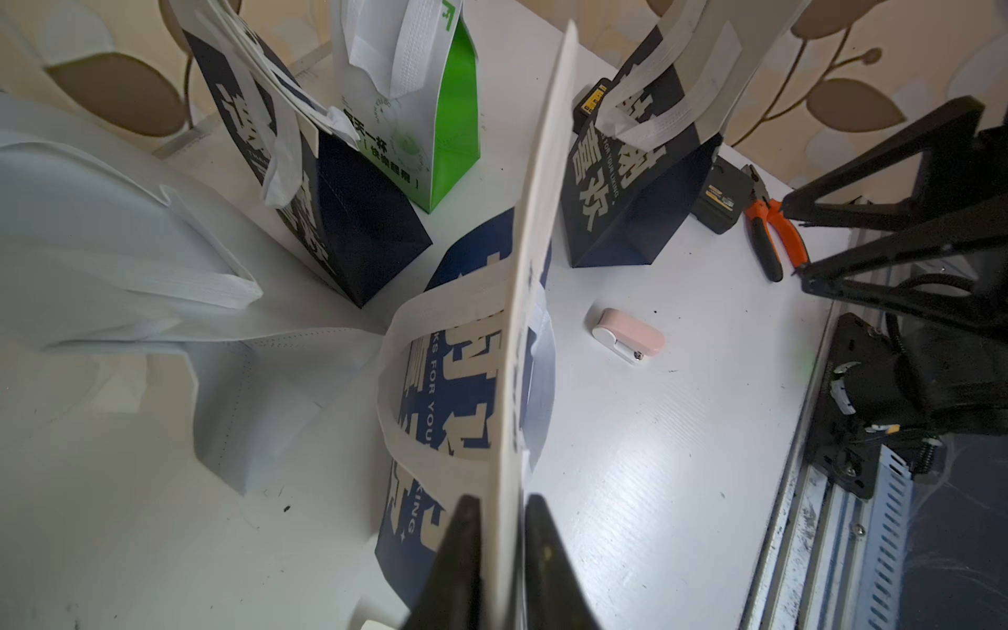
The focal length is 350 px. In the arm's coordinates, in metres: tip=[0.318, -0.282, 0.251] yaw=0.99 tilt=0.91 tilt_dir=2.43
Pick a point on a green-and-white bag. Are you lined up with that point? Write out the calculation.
Green-and-white bag: at (404, 53)
Spot straight below the gripper: (502, 513)
Gap right in the picture ≈ -0.065 m
Gap up in the picture ≈ 0.286 m
Picture right, in the arm's axes = (cos(yaw), sin(yaw)) = (cos(0.99), sin(0.99)) = (0.549, 0.836)
Picture up, in the arm's axes = (-sin(yaw), cos(yaw)) = (-0.836, 0.549)
Move = gap right × picture right + gap up × picture up = -0.065 × (0.549, 0.836) + 0.286 × (-0.836, 0.549) = (-0.275, 0.103) m
New position = tip + move = (0.318, -0.282) + (-0.275, 0.103) = (0.043, -0.179) m
Distance to move = √((-0.275)² + 0.103²) = 0.294 m
Lined up (within 0.02 m)? 0.294 ≥ 0.02, so no
